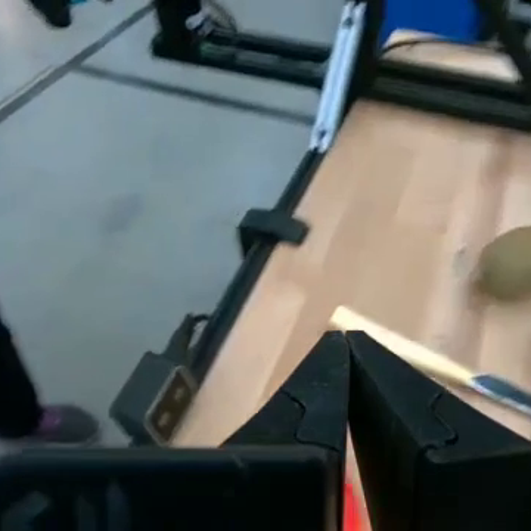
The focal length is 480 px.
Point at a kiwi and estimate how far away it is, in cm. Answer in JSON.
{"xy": [521, 263], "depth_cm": 36.2}
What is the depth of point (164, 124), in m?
1.888
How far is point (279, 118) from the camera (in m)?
1.916
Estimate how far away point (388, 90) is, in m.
0.550
